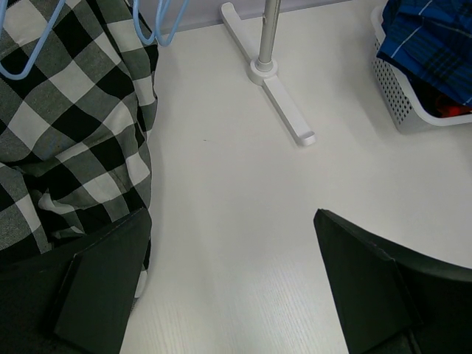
1. How much space is there between your fingertips and the plaid shirt at (x=77, y=119)? Round it. Reply in plain English.
The plaid shirt at (x=77, y=119) lies roughly 0.31m from the fingertips.
